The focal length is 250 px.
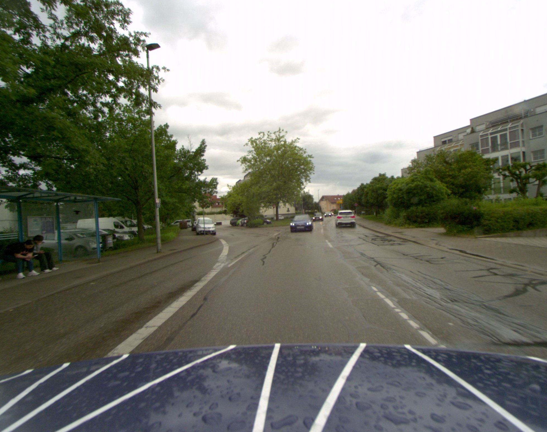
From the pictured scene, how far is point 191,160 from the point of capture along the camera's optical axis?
16496mm

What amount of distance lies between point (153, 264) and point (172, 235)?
40.6 feet

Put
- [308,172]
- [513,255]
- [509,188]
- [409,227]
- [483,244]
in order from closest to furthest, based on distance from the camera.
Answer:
[513,255] < [483,244] < [409,227] < [509,188] < [308,172]

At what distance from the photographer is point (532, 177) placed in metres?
24.4

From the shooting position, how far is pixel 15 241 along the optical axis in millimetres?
7720

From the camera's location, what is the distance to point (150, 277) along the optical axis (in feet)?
23.9

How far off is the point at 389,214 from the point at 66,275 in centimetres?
2284

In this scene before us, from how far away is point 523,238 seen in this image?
1157cm

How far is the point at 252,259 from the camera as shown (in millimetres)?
9626

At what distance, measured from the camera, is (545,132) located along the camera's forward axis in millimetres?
28433

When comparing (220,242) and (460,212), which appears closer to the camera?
(460,212)

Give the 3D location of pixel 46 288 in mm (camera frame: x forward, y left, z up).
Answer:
(6264, 5548, -1770)

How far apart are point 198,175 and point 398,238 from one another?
41.2ft

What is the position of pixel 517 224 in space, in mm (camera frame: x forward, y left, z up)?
(11791, -11572, -417)

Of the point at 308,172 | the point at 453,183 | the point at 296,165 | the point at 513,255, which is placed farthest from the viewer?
the point at 296,165

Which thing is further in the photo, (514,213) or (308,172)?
(308,172)

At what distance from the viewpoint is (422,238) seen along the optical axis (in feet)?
42.6

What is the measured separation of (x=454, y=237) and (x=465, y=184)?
14963 millimetres

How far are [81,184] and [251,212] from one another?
25.3m

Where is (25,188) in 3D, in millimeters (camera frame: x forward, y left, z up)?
(12829, 12344, 1347)

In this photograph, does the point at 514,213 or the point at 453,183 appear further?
the point at 453,183

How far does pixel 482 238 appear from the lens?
36.9ft

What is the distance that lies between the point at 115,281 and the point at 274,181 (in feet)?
127
